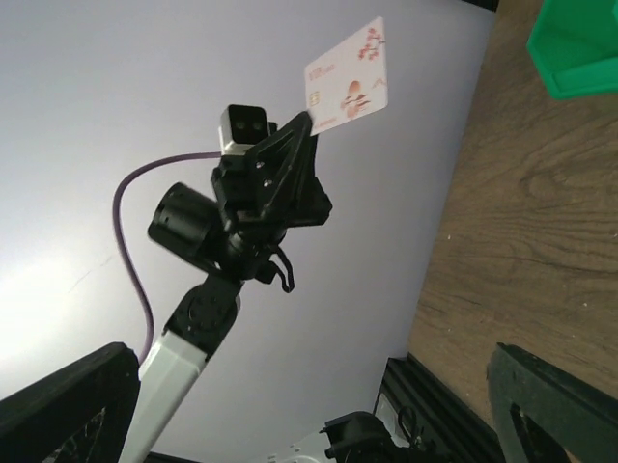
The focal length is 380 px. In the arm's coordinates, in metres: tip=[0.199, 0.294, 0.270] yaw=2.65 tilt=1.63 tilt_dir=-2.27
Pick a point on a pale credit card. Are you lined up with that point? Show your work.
Pale credit card: at (346, 79)
Spot straight below the gripper: right of the image
Error right in the image ≈ 0.102 m (measured parallel to the ground, though from here the point appears left of the landing spot)
Error up in the image ≈ 0.183 m
Image right, in the arm's axes = (cos(yaw), sin(yaw)) = (cos(2.65), sin(2.65)) = (-0.882, 0.472)
Image up, in the arm's axes = (-sin(yaw), cos(yaw)) = (-0.472, -0.882)
Move = error right × image right + error up × image up = 0.102 × (-0.882, 0.472) + 0.183 × (-0.472, -0.882) = (-0.176, -0.113) m
Goal = tip + move = (0.199, 0.294) + (-0.176, -0.113) = (0.023, 0.181) m
Distance to move = √((-0.176)² + (-0.113)²) = 0.209 m
Lined up (within 0.02 m)? 0.209 ≥ 0.02, so no
